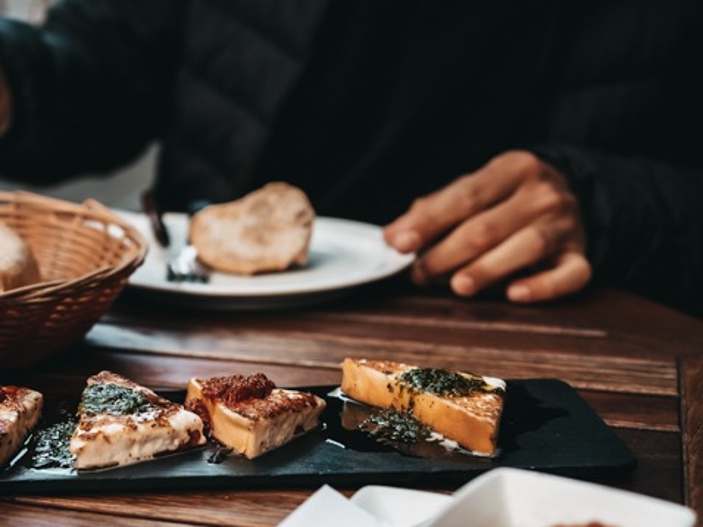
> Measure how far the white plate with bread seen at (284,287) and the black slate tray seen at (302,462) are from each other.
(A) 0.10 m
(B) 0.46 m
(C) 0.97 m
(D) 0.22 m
D
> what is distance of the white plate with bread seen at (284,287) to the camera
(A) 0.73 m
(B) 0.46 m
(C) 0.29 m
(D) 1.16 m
A
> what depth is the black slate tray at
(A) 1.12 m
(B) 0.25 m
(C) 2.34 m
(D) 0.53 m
D
